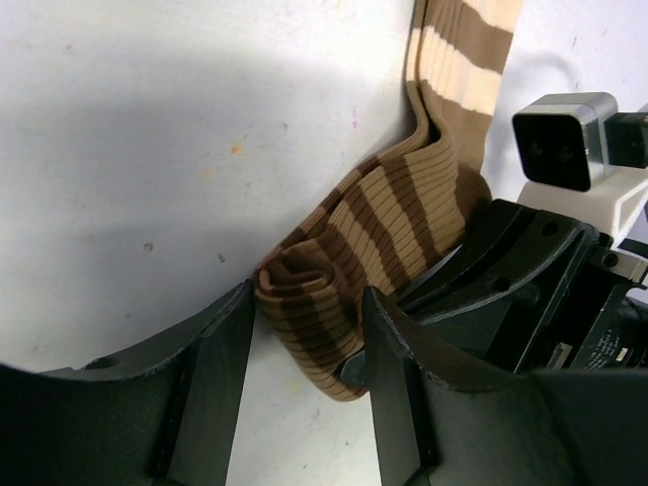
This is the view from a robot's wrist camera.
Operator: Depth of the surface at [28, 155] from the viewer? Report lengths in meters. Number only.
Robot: 0.100
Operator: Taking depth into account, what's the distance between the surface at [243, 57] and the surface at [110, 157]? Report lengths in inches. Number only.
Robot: 2.1
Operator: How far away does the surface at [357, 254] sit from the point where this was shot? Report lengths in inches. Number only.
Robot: 6.8
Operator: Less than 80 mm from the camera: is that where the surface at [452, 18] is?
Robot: no
